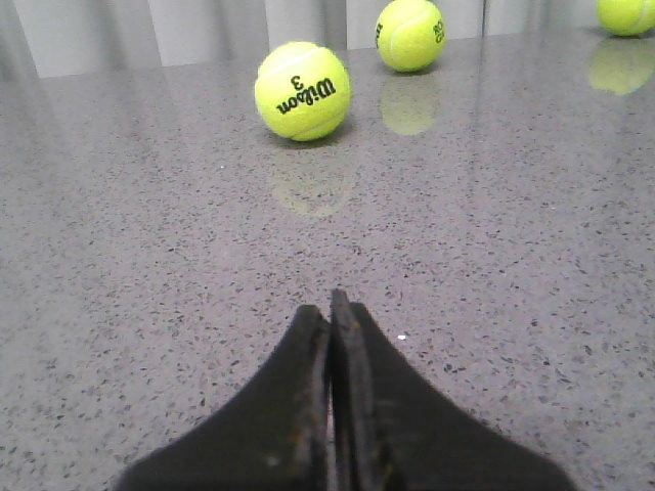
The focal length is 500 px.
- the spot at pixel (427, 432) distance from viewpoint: 0.068m
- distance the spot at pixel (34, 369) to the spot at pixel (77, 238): 0.099m
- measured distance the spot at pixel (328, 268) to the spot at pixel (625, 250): 0.132m
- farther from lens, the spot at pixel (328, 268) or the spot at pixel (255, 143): the spot at pixel (255, 143)
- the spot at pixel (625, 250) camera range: 0.223m
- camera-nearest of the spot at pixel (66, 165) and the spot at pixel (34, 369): the spot at pixel (34, 369)
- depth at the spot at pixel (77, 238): 0.278m
